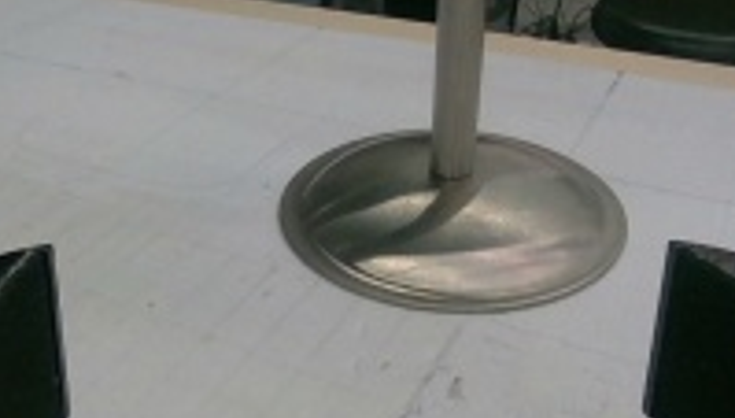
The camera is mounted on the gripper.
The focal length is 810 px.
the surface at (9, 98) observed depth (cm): 47
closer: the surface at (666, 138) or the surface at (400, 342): surface at (400, 342)
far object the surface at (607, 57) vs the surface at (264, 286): surface at (607, 57)
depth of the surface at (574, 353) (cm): 28
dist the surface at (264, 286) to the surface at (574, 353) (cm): 12
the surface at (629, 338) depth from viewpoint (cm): 29
